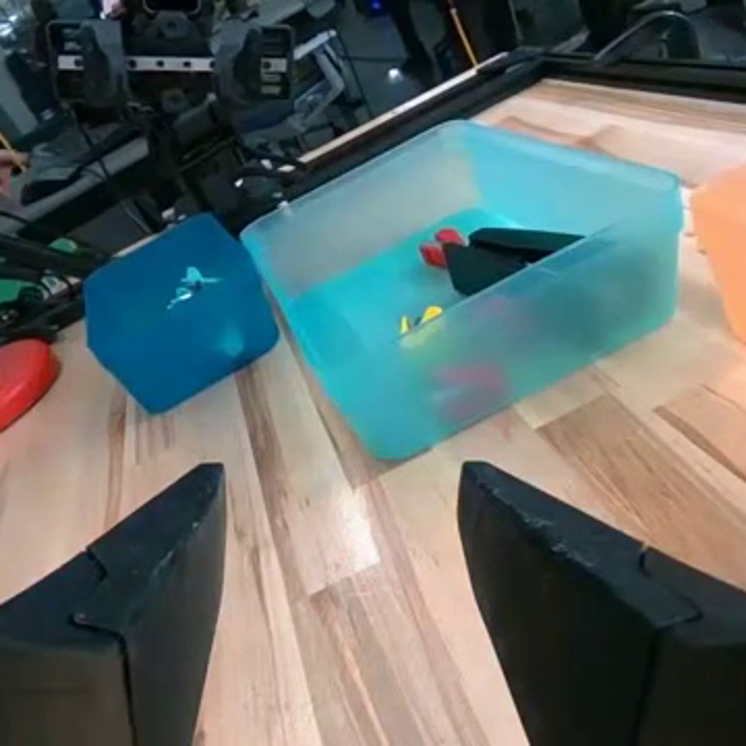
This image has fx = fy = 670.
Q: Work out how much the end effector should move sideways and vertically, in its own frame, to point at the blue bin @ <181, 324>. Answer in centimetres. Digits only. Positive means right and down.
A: -8.1, 7.2
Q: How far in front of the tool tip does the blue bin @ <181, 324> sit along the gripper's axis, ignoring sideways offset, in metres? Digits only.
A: 0.341
